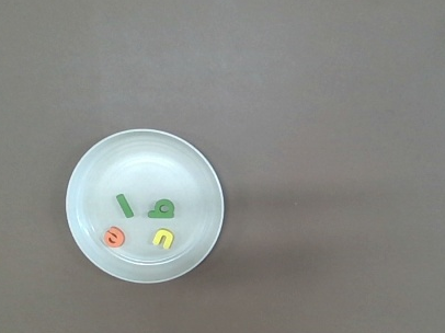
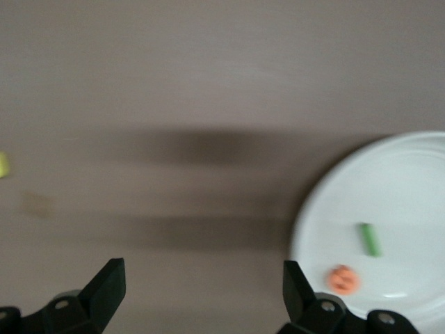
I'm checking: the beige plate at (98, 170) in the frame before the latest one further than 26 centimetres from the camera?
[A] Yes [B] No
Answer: A
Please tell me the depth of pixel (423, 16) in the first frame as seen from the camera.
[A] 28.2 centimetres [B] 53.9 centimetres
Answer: B
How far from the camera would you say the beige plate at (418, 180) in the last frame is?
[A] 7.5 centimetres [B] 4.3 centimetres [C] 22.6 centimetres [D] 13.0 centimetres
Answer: C
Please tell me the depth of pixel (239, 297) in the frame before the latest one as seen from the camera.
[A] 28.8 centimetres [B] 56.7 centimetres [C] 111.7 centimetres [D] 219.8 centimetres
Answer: B
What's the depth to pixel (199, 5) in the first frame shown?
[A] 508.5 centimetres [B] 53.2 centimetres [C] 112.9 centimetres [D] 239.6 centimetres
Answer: B
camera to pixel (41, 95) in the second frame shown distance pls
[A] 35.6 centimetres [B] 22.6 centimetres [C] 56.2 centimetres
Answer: B
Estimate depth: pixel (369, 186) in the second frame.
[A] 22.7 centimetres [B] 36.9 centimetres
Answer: A
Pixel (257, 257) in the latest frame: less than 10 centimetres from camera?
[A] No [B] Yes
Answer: A
